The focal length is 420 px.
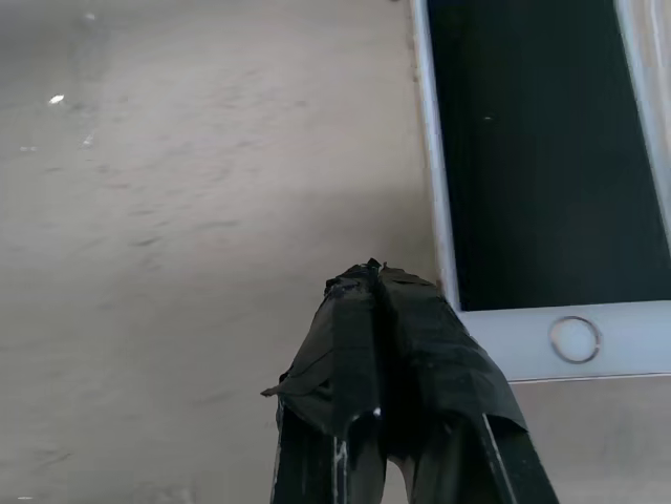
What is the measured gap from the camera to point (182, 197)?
12.0 centimetres

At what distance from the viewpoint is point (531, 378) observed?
3.85 inches

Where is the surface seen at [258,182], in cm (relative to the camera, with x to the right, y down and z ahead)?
(-2.1, -2.0, 12.0)

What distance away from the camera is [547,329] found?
10.1cm

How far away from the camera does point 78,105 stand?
129mm

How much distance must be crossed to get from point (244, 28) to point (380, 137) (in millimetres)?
57

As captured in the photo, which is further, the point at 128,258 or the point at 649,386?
the point at 128,258

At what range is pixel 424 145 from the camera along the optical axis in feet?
0.38

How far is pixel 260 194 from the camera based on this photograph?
0.12 meters

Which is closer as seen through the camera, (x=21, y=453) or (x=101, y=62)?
(x=21, y=453)

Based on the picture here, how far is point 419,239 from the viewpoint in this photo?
111 millimetres

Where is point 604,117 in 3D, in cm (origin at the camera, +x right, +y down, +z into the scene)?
(7.5, -3.7, 11.2)

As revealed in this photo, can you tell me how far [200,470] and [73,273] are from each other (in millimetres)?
66

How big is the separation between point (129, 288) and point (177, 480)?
5.2 centimetres

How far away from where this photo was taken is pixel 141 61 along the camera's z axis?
0.13 metres

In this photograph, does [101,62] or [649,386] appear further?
[101,62]

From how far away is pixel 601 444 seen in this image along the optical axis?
0.10 m

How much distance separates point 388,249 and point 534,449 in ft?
0.21

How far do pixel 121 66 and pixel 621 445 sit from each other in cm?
17.4

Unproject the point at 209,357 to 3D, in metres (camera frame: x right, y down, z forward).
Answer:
(-0.032, 0.028, 0.110)

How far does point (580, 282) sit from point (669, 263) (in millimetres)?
23
